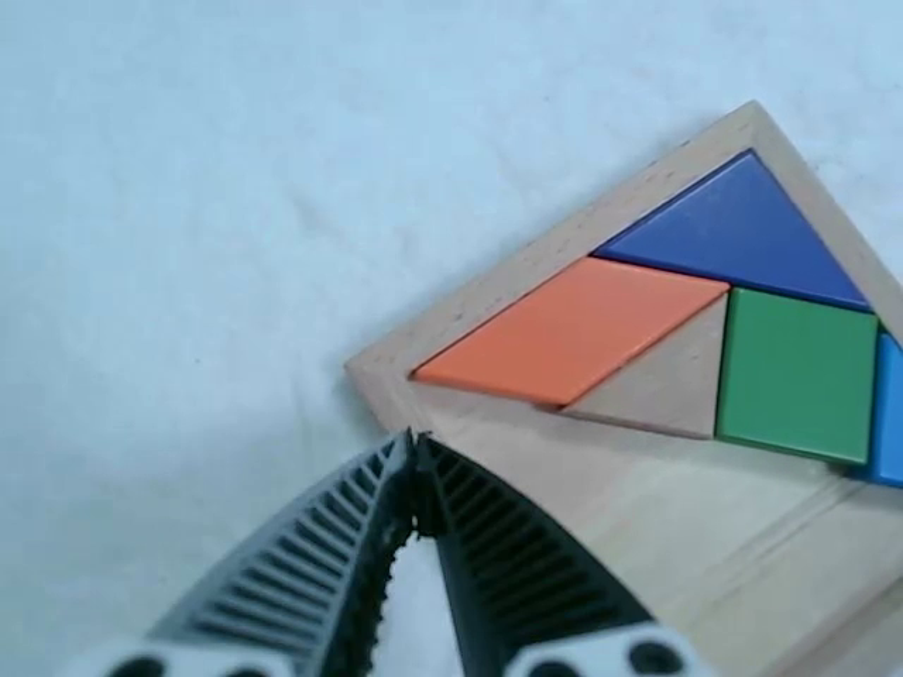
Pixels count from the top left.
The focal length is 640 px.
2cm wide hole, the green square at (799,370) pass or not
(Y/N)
N
